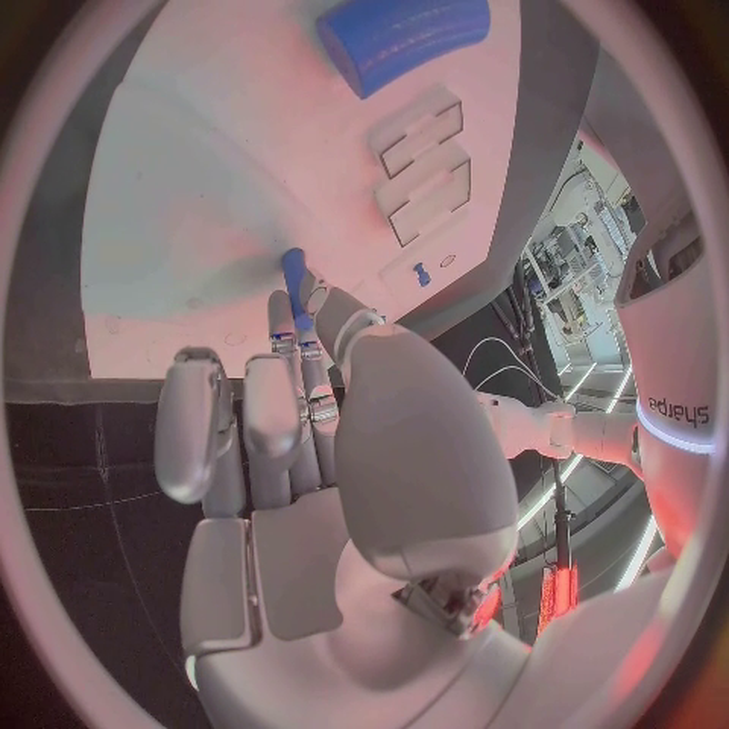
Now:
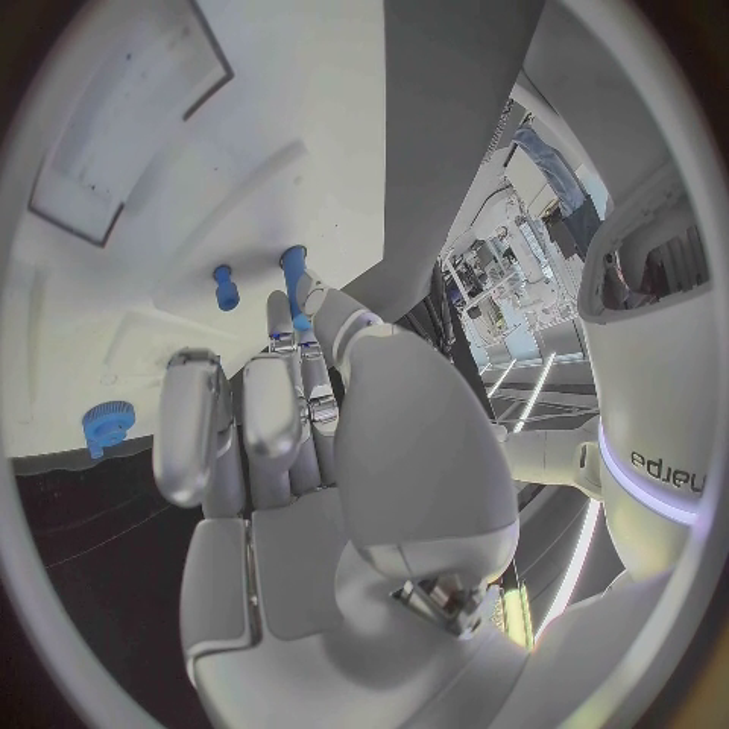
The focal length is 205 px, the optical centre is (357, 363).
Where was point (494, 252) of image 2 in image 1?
[575, 240]
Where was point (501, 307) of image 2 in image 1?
[583, 302]
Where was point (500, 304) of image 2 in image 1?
[582, 298]
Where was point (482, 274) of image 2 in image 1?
[563, 263]
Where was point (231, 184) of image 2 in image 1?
[439, 226]
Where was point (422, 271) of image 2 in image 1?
[509, 265]
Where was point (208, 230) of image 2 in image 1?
[422, 244]
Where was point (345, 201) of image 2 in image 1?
[476, 230]
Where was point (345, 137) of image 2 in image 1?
[484, 203]
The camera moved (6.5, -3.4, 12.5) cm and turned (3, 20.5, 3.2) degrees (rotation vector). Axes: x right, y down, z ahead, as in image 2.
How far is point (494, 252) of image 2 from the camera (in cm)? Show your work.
In image 1: (575, 240)
Lens distortion: too large to triangulate
Estimated depth: about 287.5 cm
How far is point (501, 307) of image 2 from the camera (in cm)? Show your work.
In image 1: (583, 302)
Lens distortion: too large to triangulate
Estimated depth: about 319.7 cm
